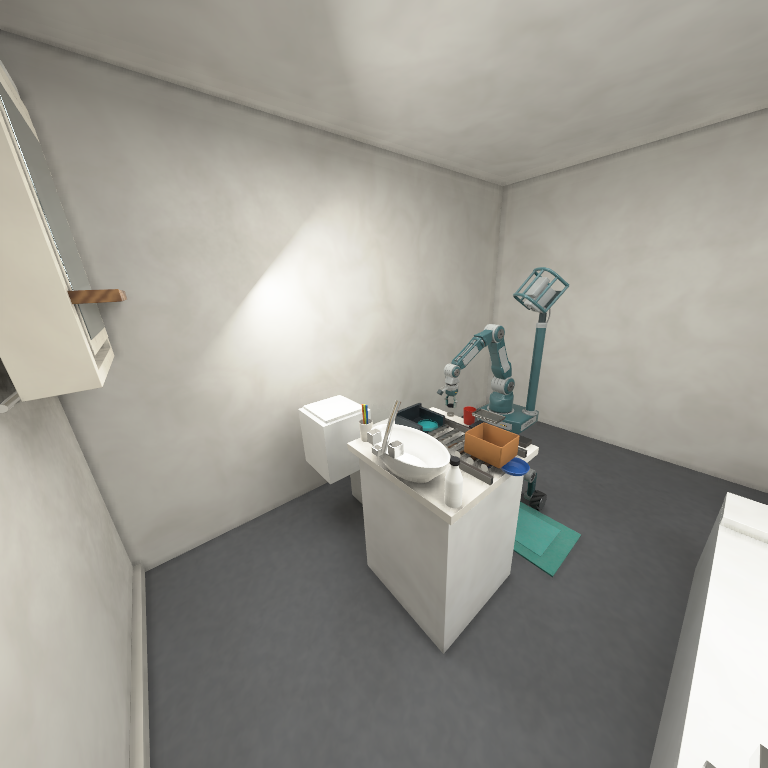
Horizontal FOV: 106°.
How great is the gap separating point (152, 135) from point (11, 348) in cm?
123.6

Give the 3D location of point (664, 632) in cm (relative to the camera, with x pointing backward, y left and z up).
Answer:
(-138.9, -135.0, -119.6)

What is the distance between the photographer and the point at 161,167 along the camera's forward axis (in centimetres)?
143.9

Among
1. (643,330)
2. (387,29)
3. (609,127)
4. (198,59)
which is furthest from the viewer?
(643,330)

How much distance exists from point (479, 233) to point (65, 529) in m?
3.69

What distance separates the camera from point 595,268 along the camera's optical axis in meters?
2.71

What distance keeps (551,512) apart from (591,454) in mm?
1055

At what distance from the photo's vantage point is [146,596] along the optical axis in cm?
166.0

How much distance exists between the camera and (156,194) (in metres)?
1.45

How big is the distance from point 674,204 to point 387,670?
3.61 meters

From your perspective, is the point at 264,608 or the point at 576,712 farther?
the point at 264,608

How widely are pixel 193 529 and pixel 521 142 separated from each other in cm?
362.2

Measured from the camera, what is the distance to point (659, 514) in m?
2.07

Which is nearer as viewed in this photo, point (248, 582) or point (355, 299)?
point (248, 582)

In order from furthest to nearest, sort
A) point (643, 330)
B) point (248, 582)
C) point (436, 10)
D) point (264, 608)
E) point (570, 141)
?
point (643, 330) > point (570, 141) > point (248, 582) > point (264, 608) > point (436, 10)

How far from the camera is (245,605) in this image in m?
1.59

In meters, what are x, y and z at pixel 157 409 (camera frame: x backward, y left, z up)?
(-1.655, 1.298, -0.146)

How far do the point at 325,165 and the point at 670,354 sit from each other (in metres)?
3.12

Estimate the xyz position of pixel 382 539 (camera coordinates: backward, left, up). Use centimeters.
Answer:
(-154.8, 0.8, -83.4)

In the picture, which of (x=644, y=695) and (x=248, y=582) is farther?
(x=248, y=582)

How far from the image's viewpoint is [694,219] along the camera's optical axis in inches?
85.74

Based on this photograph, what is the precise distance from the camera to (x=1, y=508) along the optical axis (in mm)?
767

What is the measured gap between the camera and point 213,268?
5.480 feet
